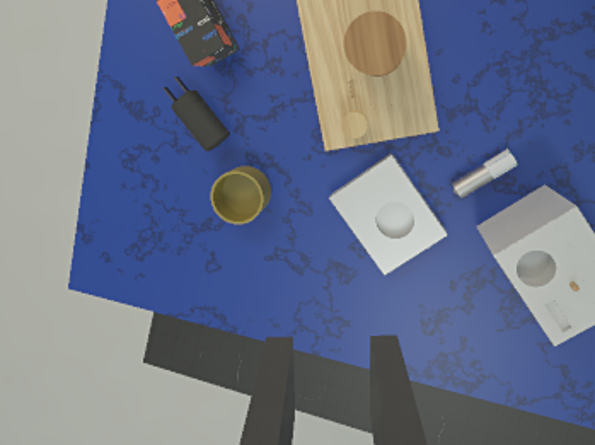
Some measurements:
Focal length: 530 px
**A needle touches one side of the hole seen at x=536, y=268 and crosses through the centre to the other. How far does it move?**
0.026 metres.

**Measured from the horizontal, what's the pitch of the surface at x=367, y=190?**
0°.

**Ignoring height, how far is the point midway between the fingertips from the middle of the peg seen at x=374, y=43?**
0.084 metres.

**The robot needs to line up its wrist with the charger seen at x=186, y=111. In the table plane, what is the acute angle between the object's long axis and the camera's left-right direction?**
51°.

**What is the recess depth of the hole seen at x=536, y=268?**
0.017 metres.

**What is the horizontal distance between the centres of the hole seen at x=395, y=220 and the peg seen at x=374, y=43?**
0.132 metres.

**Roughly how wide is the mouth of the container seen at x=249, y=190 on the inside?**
0.038 metres.

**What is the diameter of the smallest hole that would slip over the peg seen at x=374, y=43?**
0.039 metres.

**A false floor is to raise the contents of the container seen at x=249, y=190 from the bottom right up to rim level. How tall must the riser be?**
0.024 metres.

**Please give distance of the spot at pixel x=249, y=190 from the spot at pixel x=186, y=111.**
0.080 metres.

